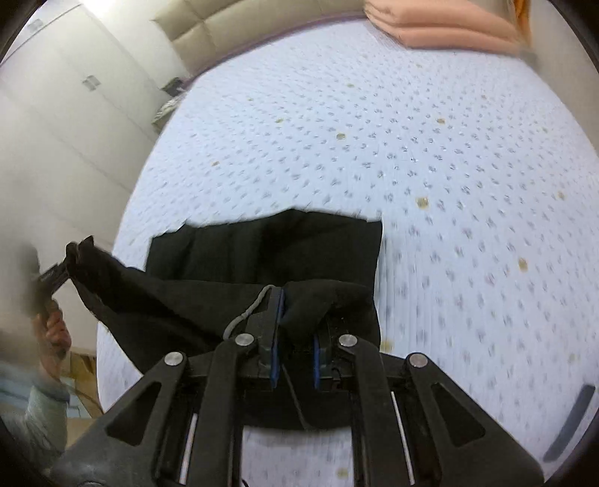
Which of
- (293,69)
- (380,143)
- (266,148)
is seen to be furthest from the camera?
(293,69)

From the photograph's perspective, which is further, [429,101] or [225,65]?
[225,65]

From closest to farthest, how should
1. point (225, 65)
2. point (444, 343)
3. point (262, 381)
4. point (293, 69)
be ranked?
1. point (262, 381)
2. point (444, 343)
3. point (293, 69)
4. point (225, 65)

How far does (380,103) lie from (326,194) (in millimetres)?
300

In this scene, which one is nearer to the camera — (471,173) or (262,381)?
(262,381)

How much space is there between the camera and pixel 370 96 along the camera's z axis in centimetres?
48.4

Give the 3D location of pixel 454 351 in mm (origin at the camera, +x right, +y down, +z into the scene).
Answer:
(214, 148, 227)

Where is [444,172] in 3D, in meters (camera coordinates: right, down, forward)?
(0.269, -0.124, 0.336)

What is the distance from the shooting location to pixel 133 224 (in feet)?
2.142

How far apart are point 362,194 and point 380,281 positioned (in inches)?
6.18

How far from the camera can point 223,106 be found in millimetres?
752

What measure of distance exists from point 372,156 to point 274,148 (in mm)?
234

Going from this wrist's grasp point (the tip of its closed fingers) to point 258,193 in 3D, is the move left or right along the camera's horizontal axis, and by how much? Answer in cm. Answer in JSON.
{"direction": "left", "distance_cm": 7.8}

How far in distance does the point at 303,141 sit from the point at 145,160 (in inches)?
58.94

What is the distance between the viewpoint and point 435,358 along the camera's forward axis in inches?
9.25

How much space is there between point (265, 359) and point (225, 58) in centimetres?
158.2

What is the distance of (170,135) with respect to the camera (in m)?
0.842

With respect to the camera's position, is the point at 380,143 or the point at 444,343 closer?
the point at 444,343

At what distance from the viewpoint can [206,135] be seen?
68.7 cm

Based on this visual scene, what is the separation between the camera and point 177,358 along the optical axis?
6.7cm

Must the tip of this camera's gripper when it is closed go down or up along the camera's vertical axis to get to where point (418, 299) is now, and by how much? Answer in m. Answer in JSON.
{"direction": "down", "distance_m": 0.044}

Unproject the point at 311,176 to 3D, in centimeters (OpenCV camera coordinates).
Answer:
(3.3, -12.8, 43.8)

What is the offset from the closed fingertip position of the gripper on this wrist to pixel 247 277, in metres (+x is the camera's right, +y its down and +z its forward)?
(-0.063, 0.010, 0.165)

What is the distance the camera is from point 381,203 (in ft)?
1.184

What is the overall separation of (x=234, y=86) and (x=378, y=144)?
2.494ft

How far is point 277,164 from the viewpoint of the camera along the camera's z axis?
487 millimetres

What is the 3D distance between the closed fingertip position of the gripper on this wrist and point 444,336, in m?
0.248
